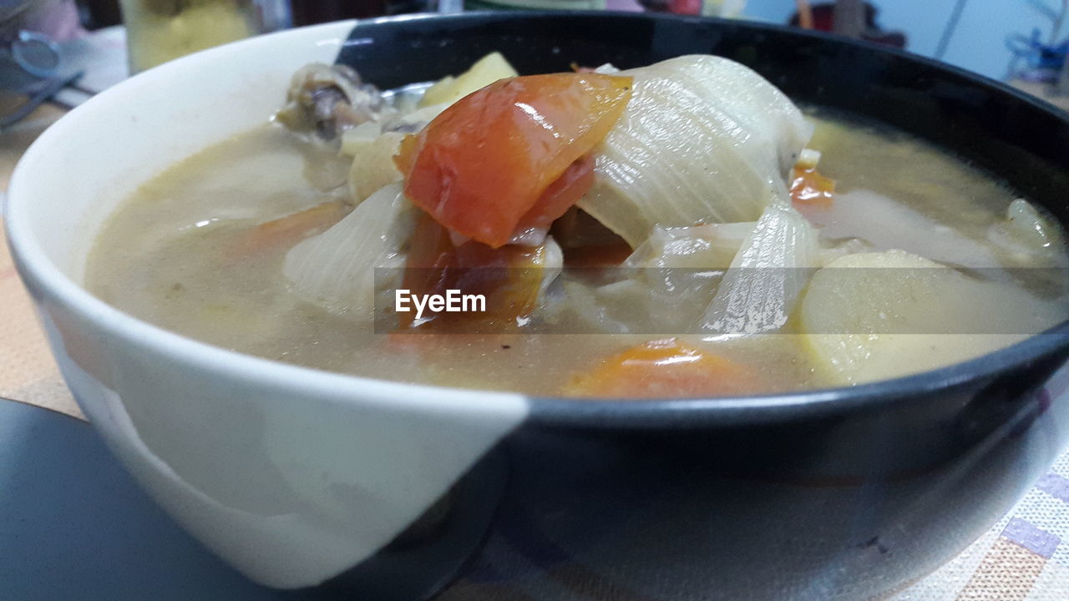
Edge to edge, the tomato wedge seen at (512, 152) spans 2.7cm.
The meat piece seen at (331, 101) and the tomato wedge seen at (512, 152) differ in depth, and the closer of them is the tomato wedge.
A grasp on the meat piece seen at (331, 101) requires a jaw opening of about 2.7cm.
